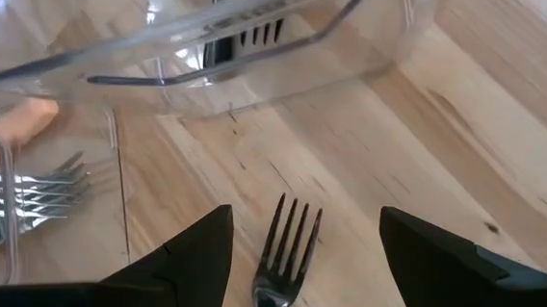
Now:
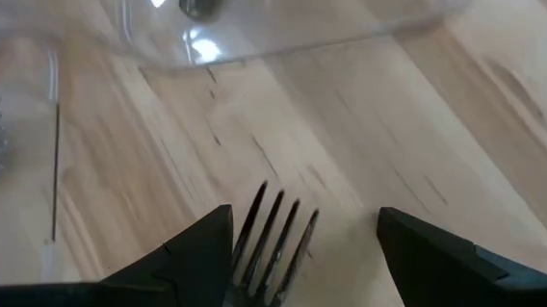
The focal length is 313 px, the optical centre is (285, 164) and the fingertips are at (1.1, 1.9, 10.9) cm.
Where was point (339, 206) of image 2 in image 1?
[337, 205]
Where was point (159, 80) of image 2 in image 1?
[194, 125]
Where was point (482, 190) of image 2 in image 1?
[434, 182]
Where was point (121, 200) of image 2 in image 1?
[175, 216]
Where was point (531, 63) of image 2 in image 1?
[457, 91]
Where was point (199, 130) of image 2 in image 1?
[228, 159]
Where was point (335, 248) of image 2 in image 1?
[338, 235]
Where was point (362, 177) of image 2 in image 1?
[351, 183]
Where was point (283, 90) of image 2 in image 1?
[287, 125]
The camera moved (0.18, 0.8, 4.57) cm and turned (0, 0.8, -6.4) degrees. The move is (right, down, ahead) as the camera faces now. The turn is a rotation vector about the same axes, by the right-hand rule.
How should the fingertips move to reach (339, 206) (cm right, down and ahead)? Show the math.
Match in image 1: (337, 205)
Lens distortion: small, but the point shifts too little to triangulate reliably
Estimated depth ≈ 11.4 cm
Right of the camera = (x - centre x) × depth / focal length = (339 - 285) × 11.4 / 313 = 2.0 cm
Down from the camera = (y - centre y) × depth / focal length = (206 - 164) × 11.4 / 313 = 1.5 cm
From the fingertips = (right, down, depth) - fingertips = (2.0, 1.5, 11.4) - (1.1, 1.9, 10.9) = (0.9, -0.4, 0.5) cm
Would closing now pinch that exact spot? maybe
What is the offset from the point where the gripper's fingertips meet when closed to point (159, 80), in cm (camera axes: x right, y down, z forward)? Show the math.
Match in image 1: (194, 125)
Lens distortion: small
With the camera's turn undone = (194, 125) rotated by (0, -0.8, 6.4) degrees = (194, 115)
Shift in x = 194 - 159 = 35 px
Pixels from centre = 194 - 285 = -91 px
Depth = (focal length × move right - pixels from centre × move ahead) / shift = (313 × 0.18 - (-91) × 4.57) / 35 = (56.34 - (-415.87)) / 35 = 472.21 / 35 = 13.5 cm
Right of the camera = (x - centre x) × depth / focal length = (159 - 285) × 13.5 / 313 = -5.4 cm
Down from the camera = (y - centre y) × depth / focal length = (80 - 164) × 13.5 / 313 = -3.6 cm
From the fingertips = (right, down, depth) - fingertips = (-5.4, -3.6, 13.5) - (1.1, 1.9, 10.9) = (-6.5, -5.5, 2.6) cm
Would closing now pinch that exact spot? no
